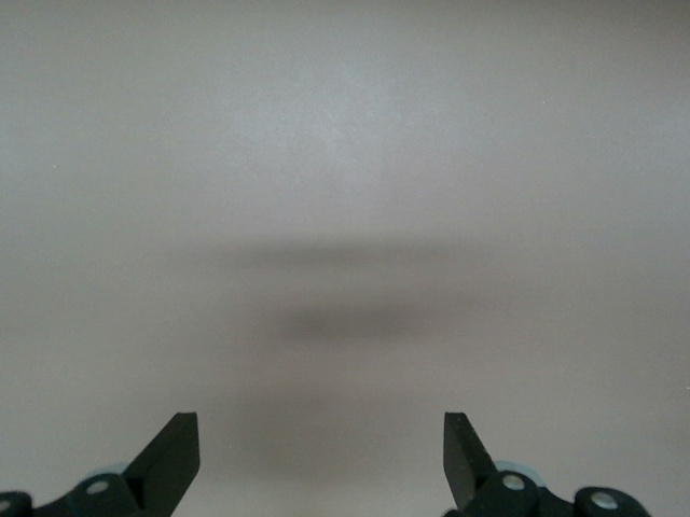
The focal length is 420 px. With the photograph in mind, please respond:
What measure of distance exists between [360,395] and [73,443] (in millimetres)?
388

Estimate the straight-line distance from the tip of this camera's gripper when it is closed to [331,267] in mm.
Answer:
350

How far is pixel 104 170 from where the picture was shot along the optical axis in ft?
1.582

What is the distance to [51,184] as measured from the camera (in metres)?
0.484

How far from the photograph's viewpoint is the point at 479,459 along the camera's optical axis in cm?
11.6

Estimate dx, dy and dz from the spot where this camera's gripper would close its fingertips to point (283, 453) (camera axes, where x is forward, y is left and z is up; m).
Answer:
(0.395, 0.078, -0.195)

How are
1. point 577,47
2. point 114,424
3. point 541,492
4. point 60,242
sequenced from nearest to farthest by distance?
point 541,492
point 577,47
point 60,242
point 114,424

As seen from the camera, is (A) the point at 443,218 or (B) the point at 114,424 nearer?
(A) the point at 443,218

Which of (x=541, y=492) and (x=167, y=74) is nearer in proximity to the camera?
(x=541, y=492)

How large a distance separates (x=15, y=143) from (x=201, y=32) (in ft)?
0.817

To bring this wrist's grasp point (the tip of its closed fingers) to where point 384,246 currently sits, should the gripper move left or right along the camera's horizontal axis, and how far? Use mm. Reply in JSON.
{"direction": "right", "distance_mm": 54}

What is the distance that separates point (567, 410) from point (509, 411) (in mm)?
78

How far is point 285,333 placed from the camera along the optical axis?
525 millimetres

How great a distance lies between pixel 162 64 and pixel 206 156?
0.109m

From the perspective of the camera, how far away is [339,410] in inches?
21.57

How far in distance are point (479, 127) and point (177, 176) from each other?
354 mm

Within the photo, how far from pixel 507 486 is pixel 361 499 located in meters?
0.546

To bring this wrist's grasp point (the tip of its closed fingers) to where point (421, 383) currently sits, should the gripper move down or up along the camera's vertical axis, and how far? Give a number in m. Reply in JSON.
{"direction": "down", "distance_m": 0.095}

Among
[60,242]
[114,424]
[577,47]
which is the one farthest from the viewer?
[114,424]

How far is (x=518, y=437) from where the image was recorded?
55.9cm

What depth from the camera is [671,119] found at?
479mm

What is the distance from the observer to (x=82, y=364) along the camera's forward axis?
530 mm

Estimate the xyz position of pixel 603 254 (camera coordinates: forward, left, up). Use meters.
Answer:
(0.511, -0.314, 0.010)

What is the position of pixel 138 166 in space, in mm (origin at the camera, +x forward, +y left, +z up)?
(482, 244, 112)

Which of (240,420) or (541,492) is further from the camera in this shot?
(240,420)

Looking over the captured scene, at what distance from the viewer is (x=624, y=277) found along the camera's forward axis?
1.695 feet

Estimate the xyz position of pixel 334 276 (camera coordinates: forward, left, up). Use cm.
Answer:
(51.1, 1.7, -1.6)
